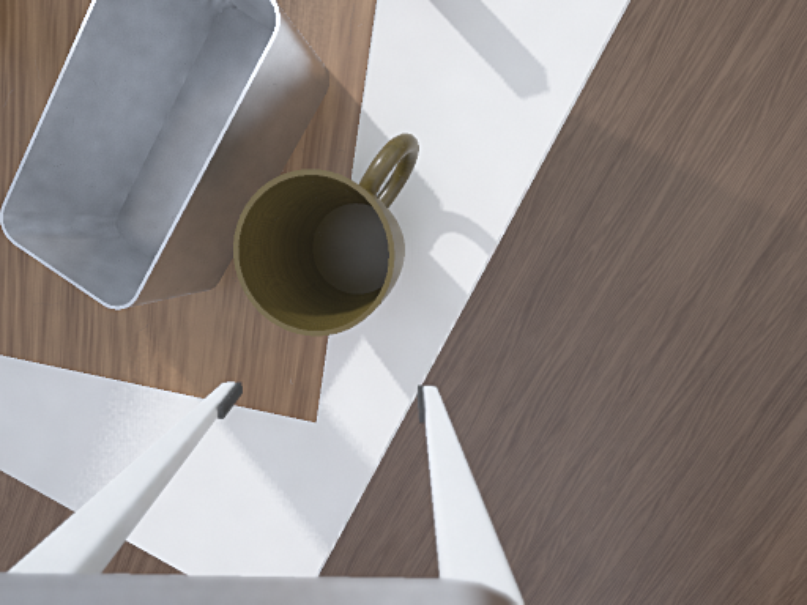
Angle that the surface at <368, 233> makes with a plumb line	90°
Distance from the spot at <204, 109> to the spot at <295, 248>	11.9 cm
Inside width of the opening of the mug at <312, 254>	7.2 cm
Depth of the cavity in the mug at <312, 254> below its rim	9.1 cm
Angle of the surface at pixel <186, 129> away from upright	90°
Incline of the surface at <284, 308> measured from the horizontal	89°
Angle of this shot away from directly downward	11°
